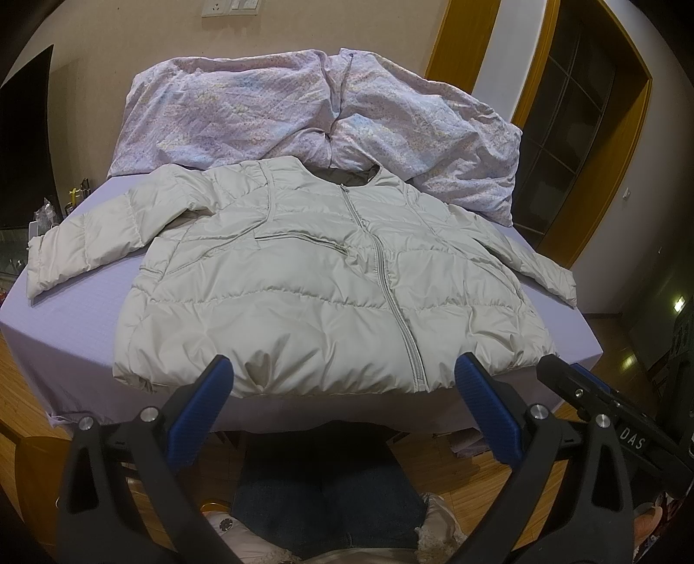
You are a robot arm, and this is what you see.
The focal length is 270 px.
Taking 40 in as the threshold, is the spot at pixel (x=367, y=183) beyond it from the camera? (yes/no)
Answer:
No
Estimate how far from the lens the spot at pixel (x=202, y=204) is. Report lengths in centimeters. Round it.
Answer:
33
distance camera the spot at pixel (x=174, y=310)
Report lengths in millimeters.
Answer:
206
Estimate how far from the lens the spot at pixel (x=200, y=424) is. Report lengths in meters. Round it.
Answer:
0.07
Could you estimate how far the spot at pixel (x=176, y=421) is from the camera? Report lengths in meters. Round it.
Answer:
0.06
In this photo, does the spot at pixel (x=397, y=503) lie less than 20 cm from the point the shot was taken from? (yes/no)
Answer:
No
